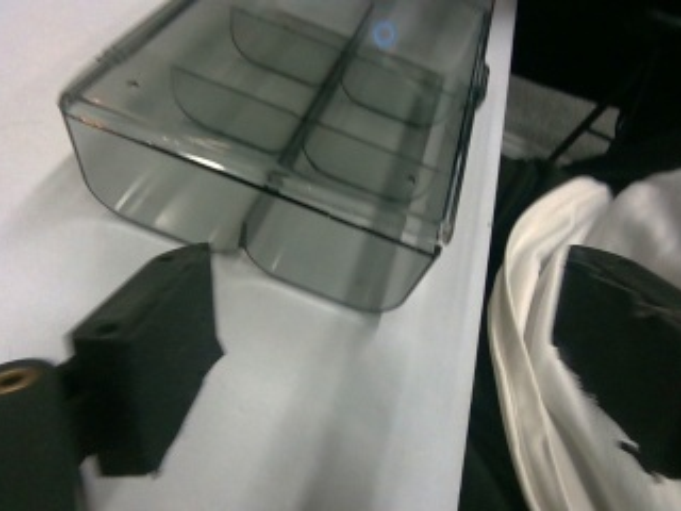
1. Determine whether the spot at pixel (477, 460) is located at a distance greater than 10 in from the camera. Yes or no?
no
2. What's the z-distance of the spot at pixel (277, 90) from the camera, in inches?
9.4 in
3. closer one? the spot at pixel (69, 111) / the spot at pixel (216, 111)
the spot at pixel (69, 111)
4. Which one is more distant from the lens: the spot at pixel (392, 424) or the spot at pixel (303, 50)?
the spot at pixel (303, 50)
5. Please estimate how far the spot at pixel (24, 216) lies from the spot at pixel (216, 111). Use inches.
3.7 in
